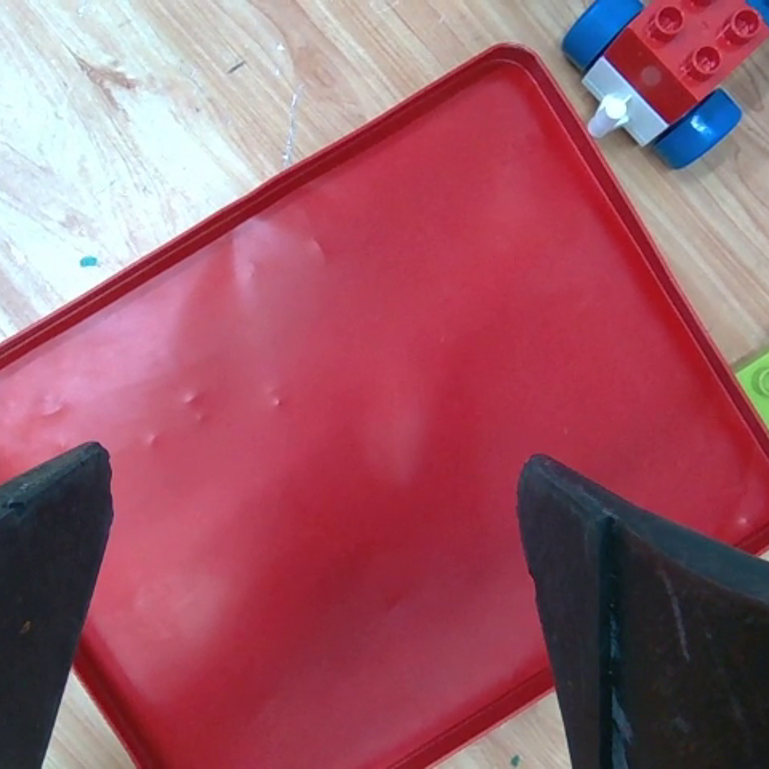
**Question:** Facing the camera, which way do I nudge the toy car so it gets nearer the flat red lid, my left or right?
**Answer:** Right.

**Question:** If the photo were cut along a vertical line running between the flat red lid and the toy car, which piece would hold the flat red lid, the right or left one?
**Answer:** Left.

